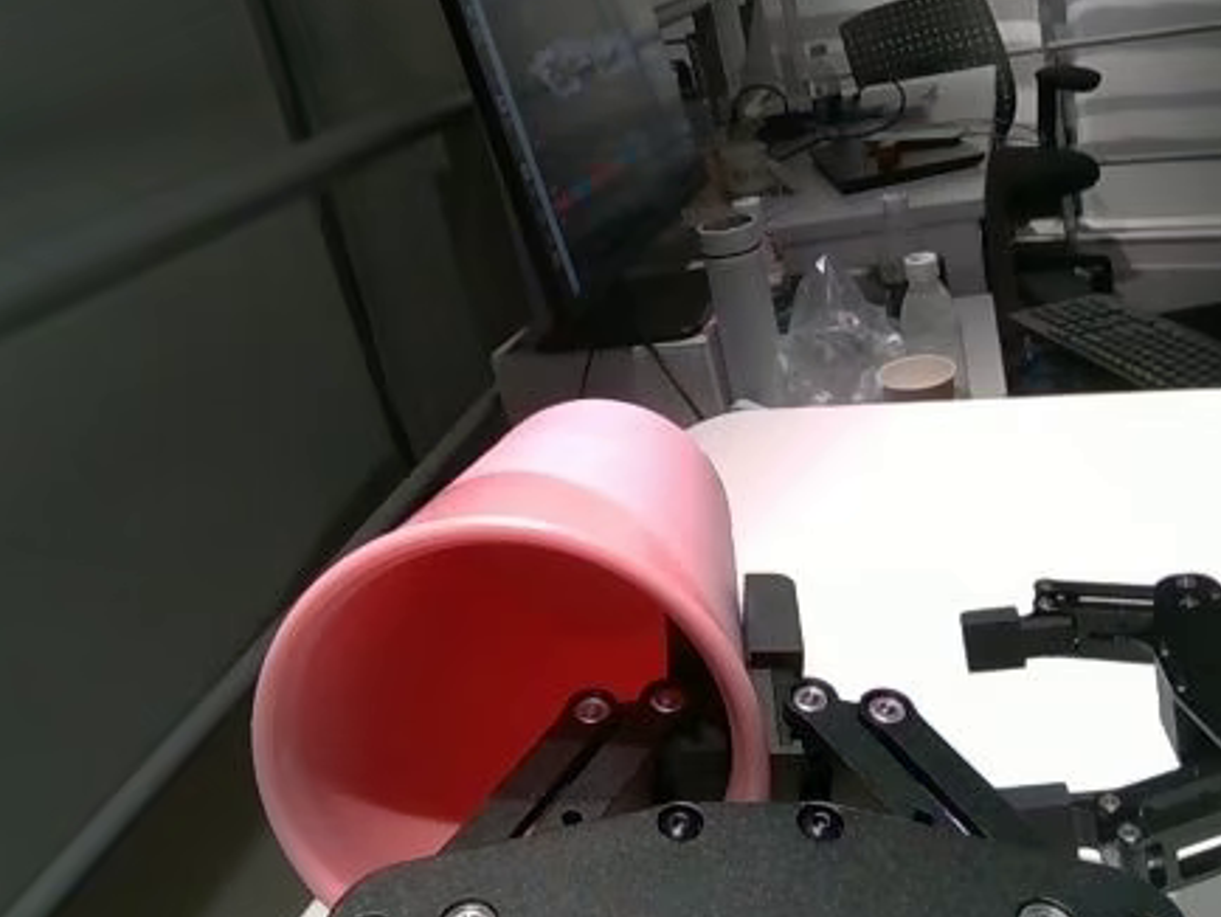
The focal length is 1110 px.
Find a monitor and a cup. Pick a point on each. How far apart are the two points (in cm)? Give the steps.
Monitor: pixel (552, 18), depth ≈ 112.9 cm
Cup: pixel (915, 375), depth ≈ 101.7 cm
Gap across the image ≈ 49.8 cm
Depth gap = 112.9 − 101.7 = 11.2 cm
Straight-line distance = √(gap across the image² + depth gap²) = √(49.8² + 11.2²) = 51.0 cm
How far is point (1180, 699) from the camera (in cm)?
28.2
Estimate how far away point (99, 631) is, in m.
0.93
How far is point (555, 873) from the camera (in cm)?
10.5
